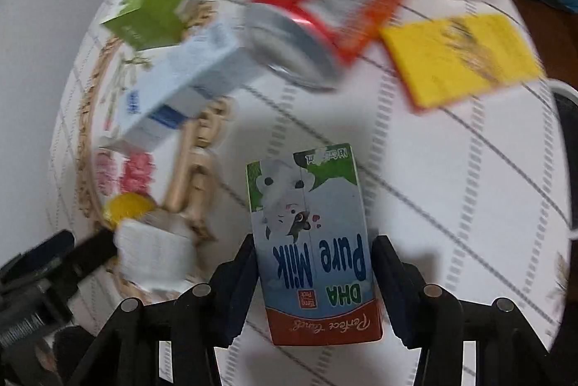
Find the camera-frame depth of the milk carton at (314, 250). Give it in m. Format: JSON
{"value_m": 0.099}

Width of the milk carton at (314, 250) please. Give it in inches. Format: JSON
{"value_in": 1.8}

